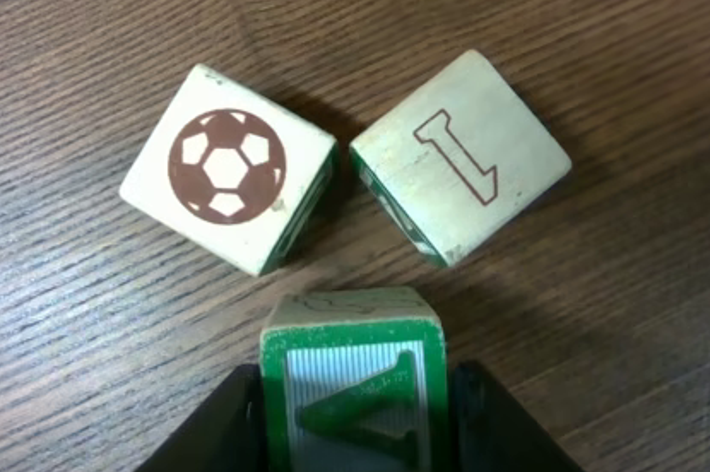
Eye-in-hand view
A speaker who always confuses left and right asks for 'the right one' of the small green-printed cube near x=459, y=156 and the circle in this picture. Which do they actually want, the small green-printed cube near x=459, y=156 or the circle?
the circle
In the camera image, is it false that the circle isn't on the small green-printed cube near x=459, y=156's left?
yes
